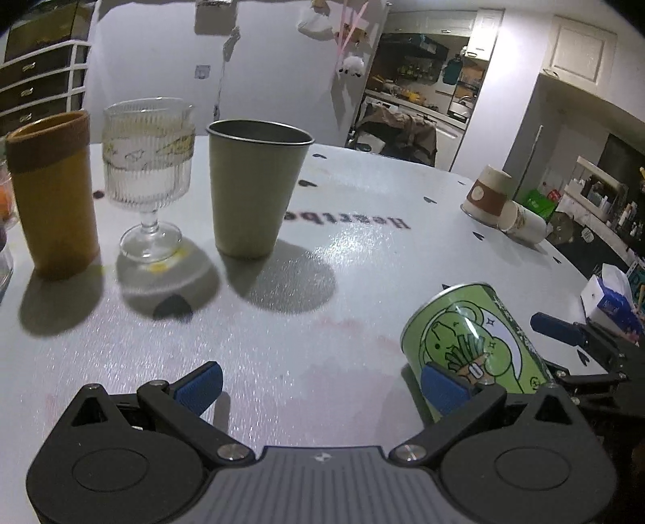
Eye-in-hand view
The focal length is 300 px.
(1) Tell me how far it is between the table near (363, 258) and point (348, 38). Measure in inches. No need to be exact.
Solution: 45 inches.
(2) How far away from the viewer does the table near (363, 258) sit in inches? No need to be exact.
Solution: 12 inches.
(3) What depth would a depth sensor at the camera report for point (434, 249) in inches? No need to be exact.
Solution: 14 inches.
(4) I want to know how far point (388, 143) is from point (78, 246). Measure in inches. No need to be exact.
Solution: 53 inches.
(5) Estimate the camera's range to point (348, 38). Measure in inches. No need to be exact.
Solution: 34 inches.
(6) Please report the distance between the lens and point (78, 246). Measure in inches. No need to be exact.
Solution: 7 inches.
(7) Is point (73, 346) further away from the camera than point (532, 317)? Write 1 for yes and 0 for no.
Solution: 0
